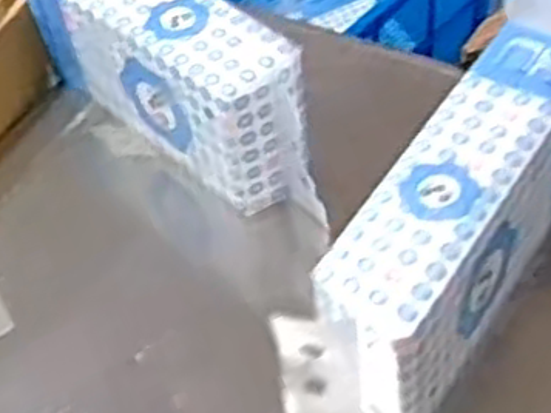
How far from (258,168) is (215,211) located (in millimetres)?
172

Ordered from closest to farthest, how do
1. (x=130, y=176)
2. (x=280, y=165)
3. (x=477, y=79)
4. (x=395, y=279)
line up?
(x=395, y=279) < (x=477, y=79) < (x=280, y=165) < (x=130, y=176)

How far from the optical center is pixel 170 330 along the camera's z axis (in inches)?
36.70

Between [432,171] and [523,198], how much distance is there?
10.8cm

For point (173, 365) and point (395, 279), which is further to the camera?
point (173, 365)

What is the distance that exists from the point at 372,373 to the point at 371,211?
0.417ft

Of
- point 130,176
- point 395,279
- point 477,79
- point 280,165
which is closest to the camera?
point 395,279

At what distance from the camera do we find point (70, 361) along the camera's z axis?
0.929 m

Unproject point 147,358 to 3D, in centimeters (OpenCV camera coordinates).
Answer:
(-11.5, 13.7, 91.6)

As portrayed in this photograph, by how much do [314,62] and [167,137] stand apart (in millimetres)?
208

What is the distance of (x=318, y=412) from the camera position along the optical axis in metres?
0.862

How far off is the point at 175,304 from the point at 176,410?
0.116 meters

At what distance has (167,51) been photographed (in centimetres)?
92.8

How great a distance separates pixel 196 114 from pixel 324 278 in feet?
0.853

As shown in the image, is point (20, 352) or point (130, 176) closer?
point (20, 352)

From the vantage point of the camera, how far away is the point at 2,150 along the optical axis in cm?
112.0

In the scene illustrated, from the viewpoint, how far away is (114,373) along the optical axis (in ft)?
2.980

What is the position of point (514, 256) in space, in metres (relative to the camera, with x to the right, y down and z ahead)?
(0.204, 0.043, 0.868)

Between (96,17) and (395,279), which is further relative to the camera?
(96,17)

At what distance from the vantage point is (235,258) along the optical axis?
1.147 meters

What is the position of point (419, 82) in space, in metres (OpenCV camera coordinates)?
(0.154, -0.134, 1.092)

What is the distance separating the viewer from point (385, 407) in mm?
814

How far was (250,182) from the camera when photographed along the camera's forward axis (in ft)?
3.212
